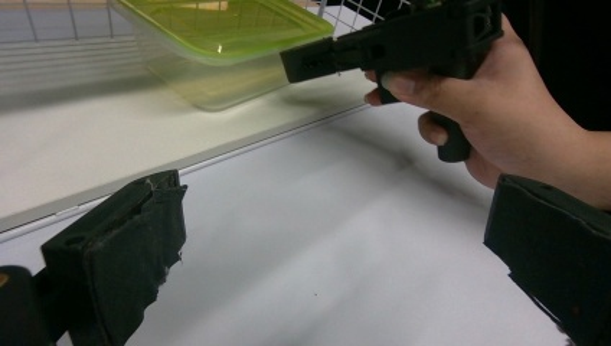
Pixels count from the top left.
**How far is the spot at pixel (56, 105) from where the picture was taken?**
About 7.5 inches

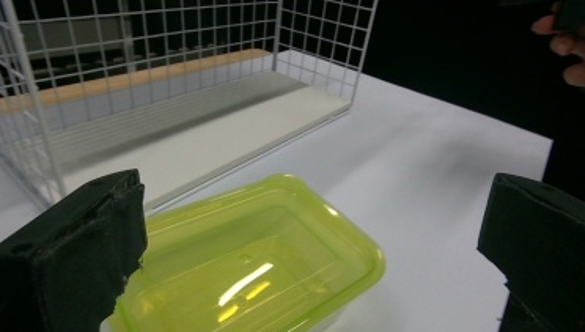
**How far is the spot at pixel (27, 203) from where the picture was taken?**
About 10.2 inches

